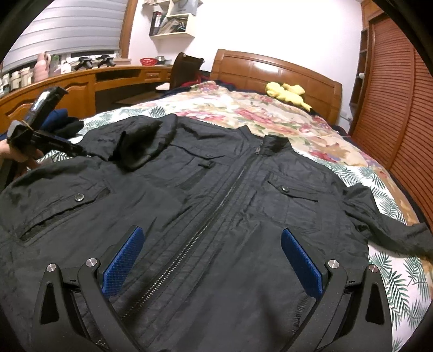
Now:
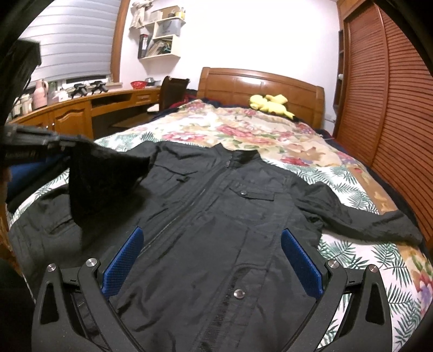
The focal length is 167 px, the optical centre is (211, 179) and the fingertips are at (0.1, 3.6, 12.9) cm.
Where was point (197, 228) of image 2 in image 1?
[241, 241]
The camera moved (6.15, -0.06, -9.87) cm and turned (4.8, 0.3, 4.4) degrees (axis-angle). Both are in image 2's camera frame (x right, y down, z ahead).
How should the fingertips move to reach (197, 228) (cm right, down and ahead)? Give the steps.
Match in image 1: (241, 241)
Lens distortion: small
With the camera's turn undone = (241, 241) rotated by (-4.8, -0.3, -4.4) degrees = (247, 255)
Disparity in x = 247 - 197 = 50 px
Pixels from centre = 247 - 211 = 36 px
Depth = (focal length × move right - pixels from centre × move ahead) / disparity = (167 × 6.15 - 36 × (-9.87)) / 50 = (1027.05 - (-355.32)) / 50 = 1382.37 / 50 = 27.6 cm
Right of the camera ≈ -2.3 cm
Down from the camera ≈ 8.3 cm
From the fingertips = (right, down, depth) - fingertips = (-2.3, 8.3, 27.6) - (0.1, 3.6, 12.9) = (-2.4, 4.7, 14.7) cm
Between the fingers? no
